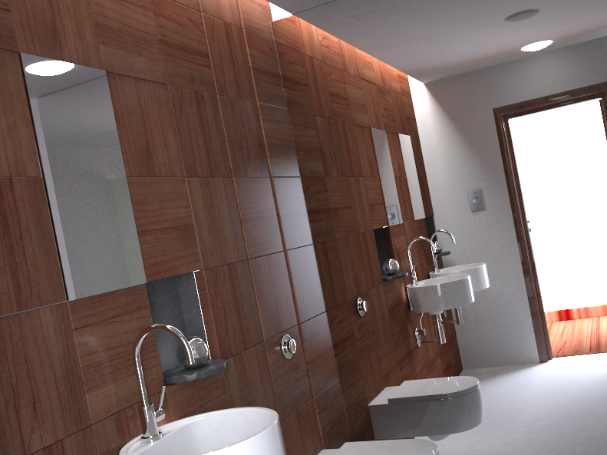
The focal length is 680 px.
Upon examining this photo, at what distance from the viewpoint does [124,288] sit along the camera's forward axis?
193 centimetres

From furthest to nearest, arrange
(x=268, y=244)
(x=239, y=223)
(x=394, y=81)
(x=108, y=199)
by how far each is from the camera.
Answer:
(x=394, y=81)
(x=268, y=244)
(x=239, y=223)
(x=108, y=199)

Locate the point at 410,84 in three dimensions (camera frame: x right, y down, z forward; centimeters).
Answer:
(46, -61, 292)

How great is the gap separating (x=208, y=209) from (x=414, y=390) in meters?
1.29

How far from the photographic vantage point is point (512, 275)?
280cm

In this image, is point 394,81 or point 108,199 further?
point 394,81

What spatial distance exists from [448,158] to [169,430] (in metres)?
1.63

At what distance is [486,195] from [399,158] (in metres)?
0.41

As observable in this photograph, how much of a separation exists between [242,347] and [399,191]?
1016mm

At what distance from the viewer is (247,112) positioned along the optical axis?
2.80 metres

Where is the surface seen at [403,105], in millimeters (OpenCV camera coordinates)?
(433, -528, 2940)

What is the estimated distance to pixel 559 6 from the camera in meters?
2.66

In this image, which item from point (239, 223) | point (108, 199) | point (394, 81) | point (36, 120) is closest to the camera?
point (36, 120)

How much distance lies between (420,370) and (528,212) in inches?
33.1

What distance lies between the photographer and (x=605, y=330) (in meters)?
2.67

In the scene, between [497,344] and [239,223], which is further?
[497,344]

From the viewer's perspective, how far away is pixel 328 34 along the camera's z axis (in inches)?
120

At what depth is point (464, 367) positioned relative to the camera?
2908mm

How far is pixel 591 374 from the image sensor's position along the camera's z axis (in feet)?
8.86

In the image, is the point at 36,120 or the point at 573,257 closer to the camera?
the point at 36,120

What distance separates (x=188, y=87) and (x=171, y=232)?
564 mm

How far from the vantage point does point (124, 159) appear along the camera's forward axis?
6.71ft

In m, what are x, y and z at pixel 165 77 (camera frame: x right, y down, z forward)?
(-0.46, -0.50, 2.31)
